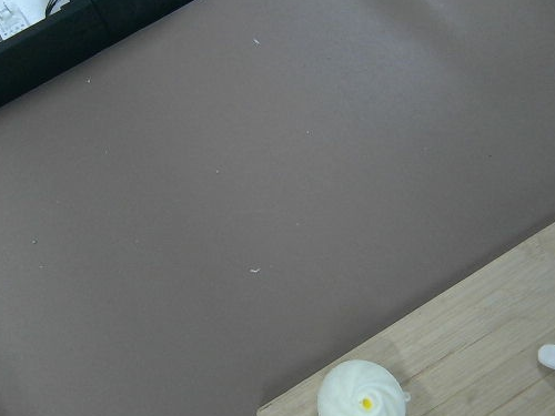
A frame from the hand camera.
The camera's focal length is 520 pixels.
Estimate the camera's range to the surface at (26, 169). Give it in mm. Depth: 461 millimeters.
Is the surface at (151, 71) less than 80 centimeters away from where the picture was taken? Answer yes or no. yes
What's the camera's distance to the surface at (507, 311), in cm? It's roughly 38 centimeters from the lens.
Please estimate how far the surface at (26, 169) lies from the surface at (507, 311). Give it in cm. That's roughly 42 centimeters.
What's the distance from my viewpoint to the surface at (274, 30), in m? Roughly 0.50 meters from the viewpoint.
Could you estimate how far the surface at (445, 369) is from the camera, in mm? Approximately 369 millimeters.
